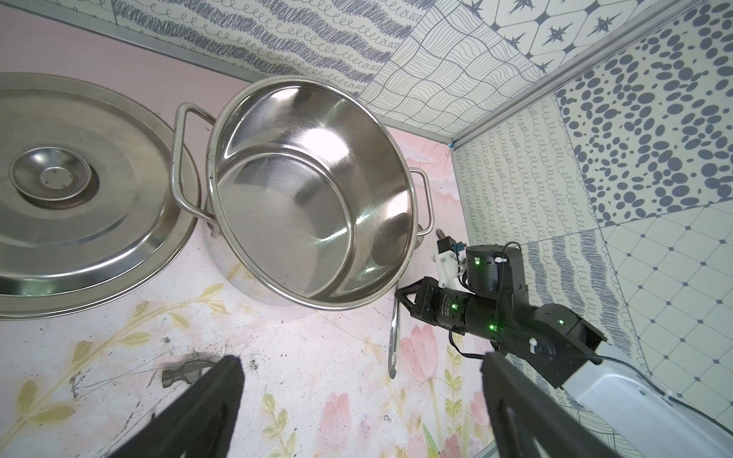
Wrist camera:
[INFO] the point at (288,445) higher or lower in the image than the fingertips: Lower.
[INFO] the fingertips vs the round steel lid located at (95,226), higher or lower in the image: Lower.
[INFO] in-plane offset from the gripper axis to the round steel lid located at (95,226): Left 30.0 centimetres; down 4.6 centimetres.
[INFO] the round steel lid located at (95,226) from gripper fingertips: 36.1 centimetres.
